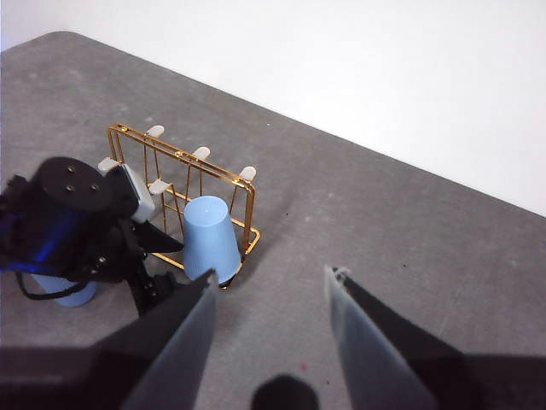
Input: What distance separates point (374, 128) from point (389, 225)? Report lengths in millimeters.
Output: About 243 millimeters.
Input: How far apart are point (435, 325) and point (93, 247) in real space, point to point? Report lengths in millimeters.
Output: About 501 millimeters.
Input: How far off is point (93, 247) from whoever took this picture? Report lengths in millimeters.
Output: About 352 millimeters.
